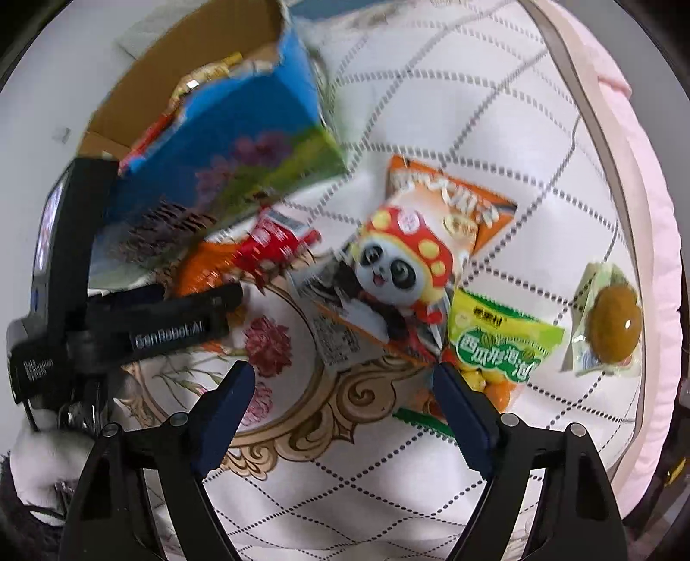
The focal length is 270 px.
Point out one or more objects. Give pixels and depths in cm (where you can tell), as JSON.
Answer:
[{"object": "flowered cloth", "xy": [430, 496], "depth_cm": 12.9}, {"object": "brown sweet", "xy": [611, 323]}, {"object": "panda packet", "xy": [402, 276], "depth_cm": 12.5}, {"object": "green packet", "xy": [501, 341]}]

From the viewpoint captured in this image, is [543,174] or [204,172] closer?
[543,174]

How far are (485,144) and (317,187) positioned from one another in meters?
0.123

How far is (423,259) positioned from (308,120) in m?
0.099

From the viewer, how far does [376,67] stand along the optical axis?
0.443 ft

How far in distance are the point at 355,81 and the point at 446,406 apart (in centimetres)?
20.2

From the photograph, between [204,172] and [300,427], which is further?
[300,427]

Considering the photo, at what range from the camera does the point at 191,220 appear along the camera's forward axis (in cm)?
19.2

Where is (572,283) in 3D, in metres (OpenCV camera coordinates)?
(0.125, -0.004, 0.107)

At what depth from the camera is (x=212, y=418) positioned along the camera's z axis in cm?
6.9

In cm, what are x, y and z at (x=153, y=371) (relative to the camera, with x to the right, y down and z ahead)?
(-20.0, 8.4, 21.9)

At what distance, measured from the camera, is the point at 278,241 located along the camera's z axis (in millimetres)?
183

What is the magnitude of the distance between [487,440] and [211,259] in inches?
8.54

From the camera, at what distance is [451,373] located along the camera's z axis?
0.096 m

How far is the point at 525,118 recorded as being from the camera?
0.338ft

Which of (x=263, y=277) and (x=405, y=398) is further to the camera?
(x=263, y=277)

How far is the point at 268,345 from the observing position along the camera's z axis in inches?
7.51

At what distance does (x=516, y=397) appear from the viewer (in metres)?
0.127
